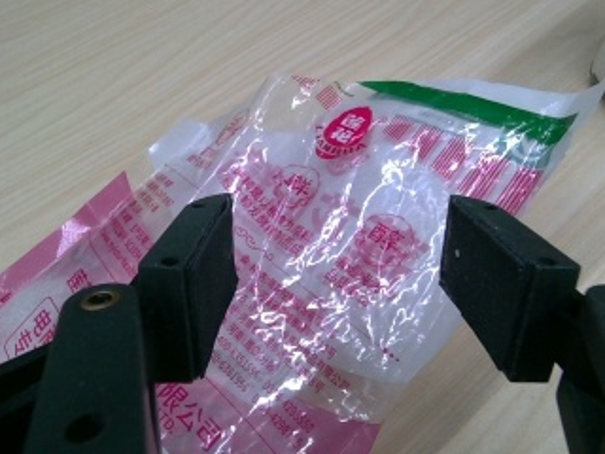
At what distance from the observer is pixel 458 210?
0.313ft

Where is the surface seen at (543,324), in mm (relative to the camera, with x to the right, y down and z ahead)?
(44, 18, 73)

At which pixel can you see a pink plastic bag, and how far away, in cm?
(329, 256), 14.3 cm

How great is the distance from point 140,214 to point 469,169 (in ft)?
0.41

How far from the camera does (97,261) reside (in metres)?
0.16

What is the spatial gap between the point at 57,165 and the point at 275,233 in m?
0.15

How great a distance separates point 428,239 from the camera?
0.13 metres

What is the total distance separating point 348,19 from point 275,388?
243 mm

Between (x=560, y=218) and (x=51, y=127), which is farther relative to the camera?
(x=51, y=127)

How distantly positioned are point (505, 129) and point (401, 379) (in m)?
0.09

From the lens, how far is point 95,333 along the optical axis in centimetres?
6.4

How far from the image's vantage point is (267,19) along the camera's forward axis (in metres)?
0.29

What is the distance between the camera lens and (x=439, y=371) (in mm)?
139

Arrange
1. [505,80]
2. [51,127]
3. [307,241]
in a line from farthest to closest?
[51,127] > [505,80] > [307,241]

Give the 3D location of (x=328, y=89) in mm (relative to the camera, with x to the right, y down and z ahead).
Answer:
(11, -60, 179)

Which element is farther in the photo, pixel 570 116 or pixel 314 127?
pixel 314 127

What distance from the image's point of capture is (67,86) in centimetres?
27.1

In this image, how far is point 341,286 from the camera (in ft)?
0.45
